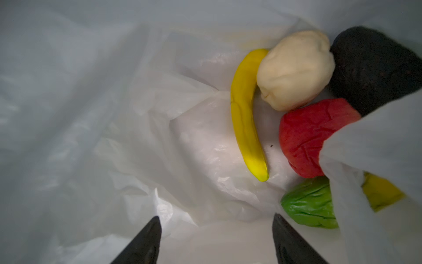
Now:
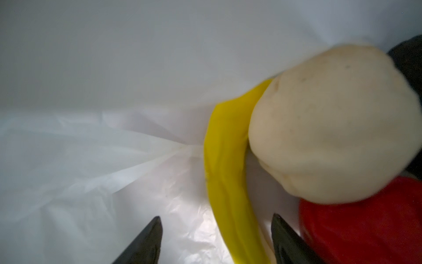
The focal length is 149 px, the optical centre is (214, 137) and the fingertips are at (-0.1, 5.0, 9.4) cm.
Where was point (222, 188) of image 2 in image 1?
[239, 106]
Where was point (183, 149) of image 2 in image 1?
[217, 92]
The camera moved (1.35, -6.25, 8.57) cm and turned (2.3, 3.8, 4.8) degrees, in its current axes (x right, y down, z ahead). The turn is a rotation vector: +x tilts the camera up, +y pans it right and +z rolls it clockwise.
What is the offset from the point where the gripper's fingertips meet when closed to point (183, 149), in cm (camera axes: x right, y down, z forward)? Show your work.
In image 1: (217, 92)
Lens distortion: small, but non-square pixels can throw off triangulation
Estimated depth ~ 14.0 cm
Right of the camera = (x - centre x) * depth / focal length = (183 - 214) * 14.0 / 149 = -2.9 cm
Down from the camera = (y - centre y) * depth / focal length = (149 - 137) * 14.0 / 149 = 1.1 cm
Offset = (right, down, depth) - fingertips = (-2.9, 1.1, 14.0) - (-0.1, 5.0, 9.4) = (-2.8, -3.9, 4.6) cm
Would closing now pinch that exact spot? no
